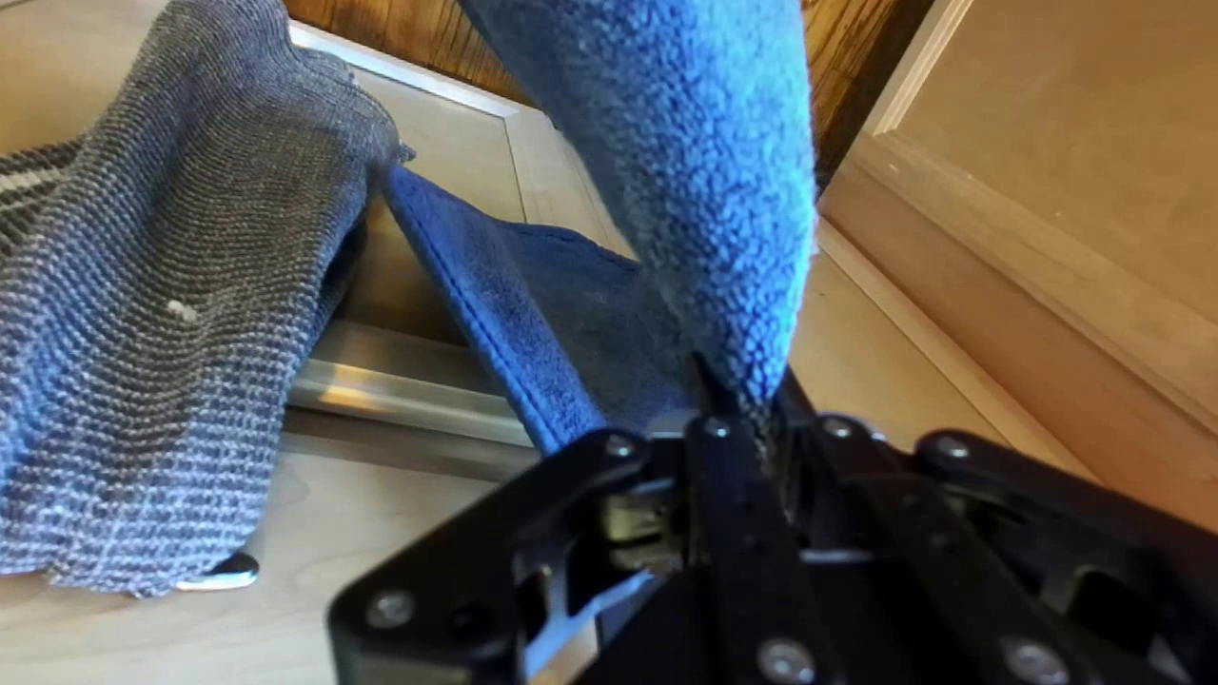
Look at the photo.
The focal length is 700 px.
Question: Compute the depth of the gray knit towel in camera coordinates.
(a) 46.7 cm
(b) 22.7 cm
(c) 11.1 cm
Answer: b

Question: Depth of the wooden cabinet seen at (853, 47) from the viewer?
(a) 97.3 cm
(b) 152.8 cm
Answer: a

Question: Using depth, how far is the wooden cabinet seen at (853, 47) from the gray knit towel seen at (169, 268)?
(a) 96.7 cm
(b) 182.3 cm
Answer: a

